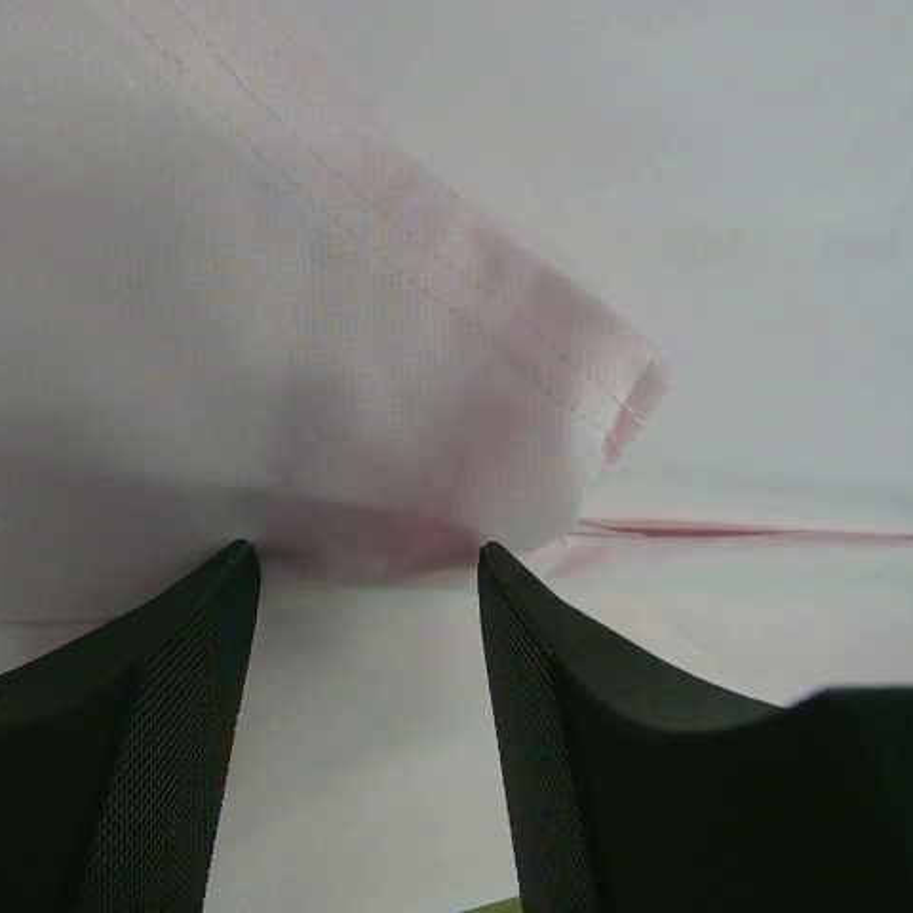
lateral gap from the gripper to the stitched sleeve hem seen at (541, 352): right 41 millimeters
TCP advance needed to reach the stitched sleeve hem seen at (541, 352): 52 millimeters
